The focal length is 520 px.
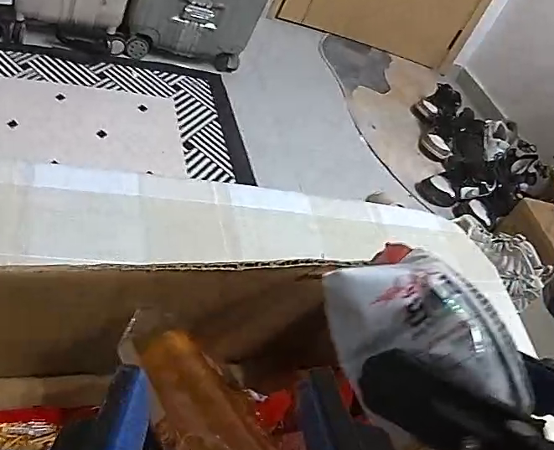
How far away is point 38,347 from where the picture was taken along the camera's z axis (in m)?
0.21

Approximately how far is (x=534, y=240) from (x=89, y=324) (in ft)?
4.57

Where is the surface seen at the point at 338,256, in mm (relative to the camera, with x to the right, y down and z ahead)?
(50, 25, 421)

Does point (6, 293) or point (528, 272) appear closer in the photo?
point (6, 293)

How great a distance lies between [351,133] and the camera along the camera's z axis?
1539mm

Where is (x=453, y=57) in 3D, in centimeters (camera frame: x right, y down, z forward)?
(88.0, -82.7, 237.2)

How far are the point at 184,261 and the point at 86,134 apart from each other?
0.80 meters

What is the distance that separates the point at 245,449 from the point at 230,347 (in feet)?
0.27

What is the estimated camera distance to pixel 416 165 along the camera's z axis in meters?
1.58

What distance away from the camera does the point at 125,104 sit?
1.17 m

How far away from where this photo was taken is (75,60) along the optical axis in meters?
1.21

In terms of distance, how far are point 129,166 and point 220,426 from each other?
0.90 m

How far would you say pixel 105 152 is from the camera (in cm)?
102.5

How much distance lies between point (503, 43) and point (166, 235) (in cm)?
232.4

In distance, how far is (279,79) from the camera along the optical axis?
1.59 m

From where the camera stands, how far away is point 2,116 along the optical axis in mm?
972

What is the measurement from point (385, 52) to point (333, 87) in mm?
668

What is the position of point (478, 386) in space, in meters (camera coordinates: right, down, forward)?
(0.051, 0.040, 0.119)

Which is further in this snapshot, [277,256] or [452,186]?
[452,186]

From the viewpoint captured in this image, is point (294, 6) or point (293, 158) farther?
point (294, 6)

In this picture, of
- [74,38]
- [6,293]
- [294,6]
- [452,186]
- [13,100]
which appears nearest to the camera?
[6,293]

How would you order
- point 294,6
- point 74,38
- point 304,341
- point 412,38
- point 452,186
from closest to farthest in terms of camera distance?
point 304,341
point 74,38
point 452,186
point 294,6
point 412,38

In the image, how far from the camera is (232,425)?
0.19 m
